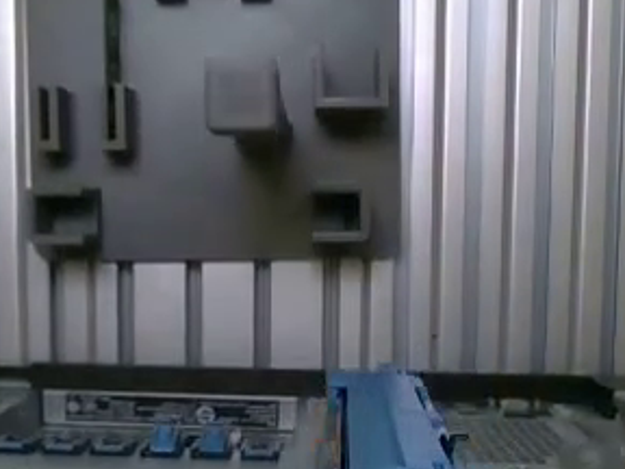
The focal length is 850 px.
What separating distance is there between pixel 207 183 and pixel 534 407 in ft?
0.715

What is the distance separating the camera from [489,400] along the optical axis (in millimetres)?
461

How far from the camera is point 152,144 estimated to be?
0.480 meters

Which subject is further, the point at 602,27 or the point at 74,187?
the point at 602,27

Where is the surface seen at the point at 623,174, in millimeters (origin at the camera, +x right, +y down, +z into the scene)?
(177, -33, 486)

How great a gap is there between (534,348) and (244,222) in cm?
18.2

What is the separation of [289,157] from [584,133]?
0.168 metres

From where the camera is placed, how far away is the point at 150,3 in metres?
0.481

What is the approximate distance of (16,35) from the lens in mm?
489

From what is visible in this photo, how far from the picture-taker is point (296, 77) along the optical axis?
48.1 centimetres

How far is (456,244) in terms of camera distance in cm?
48.6

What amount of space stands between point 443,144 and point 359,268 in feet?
0.278

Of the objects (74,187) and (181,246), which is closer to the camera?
(74,187)

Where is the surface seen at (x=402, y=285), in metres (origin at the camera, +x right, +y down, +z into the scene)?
(0.052, 0.030, 0.486)

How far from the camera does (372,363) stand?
0.484m

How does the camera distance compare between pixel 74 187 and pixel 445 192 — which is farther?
pixel 445 192

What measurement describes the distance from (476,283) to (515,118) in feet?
0.314

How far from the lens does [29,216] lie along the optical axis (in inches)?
17.73

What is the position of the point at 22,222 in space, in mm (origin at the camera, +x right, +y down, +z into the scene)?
(-166, -6, 487)

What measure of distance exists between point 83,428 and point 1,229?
124 millimetres

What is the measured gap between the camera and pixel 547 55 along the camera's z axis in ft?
1.598
